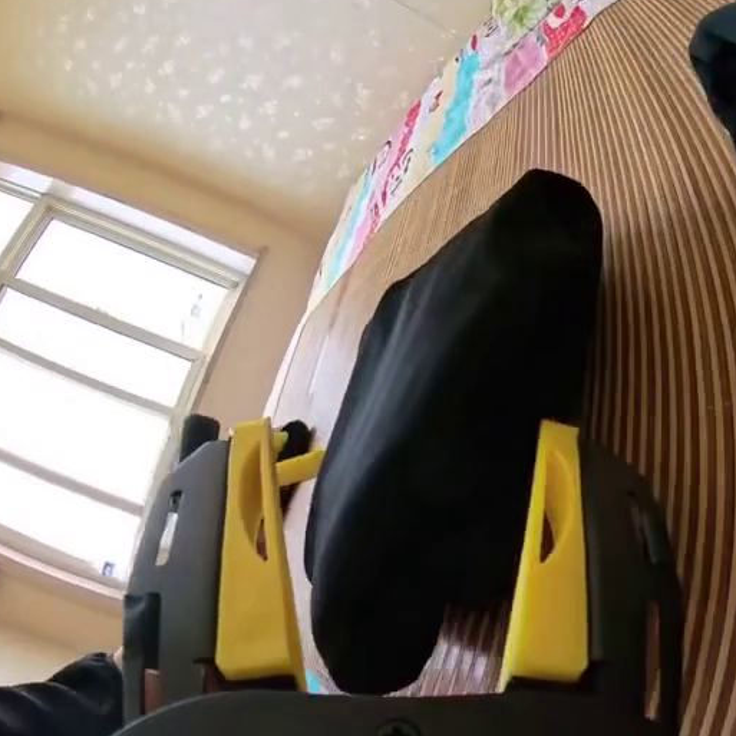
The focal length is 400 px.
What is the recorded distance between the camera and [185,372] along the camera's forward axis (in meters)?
2.22

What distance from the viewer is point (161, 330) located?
7.321 feet

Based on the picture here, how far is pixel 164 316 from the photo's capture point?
226.6cm

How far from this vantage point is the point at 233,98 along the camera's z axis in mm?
1710

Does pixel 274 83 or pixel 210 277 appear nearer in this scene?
pixel 274 83

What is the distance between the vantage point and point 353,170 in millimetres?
1976

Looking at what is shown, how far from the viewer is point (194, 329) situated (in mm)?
2318

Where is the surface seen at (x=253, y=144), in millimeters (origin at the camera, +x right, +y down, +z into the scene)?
(-614, -1196, 1957)

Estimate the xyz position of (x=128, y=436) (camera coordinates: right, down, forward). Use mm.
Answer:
(-1323, 334, 1982)

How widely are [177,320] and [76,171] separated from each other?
1216 millimetres

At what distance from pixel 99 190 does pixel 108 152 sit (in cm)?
28.9

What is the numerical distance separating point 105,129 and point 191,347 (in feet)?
4.91

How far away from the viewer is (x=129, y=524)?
1.85m

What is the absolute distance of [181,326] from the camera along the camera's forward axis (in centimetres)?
229.0

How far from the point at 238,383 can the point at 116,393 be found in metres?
0.70

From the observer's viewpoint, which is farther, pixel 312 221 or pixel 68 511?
pixel 312 221

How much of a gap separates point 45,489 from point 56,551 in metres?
0.33

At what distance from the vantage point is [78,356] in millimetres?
1988

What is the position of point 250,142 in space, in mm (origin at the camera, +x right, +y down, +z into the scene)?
(-628, -1203, 1950)

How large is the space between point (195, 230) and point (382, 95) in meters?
1.31
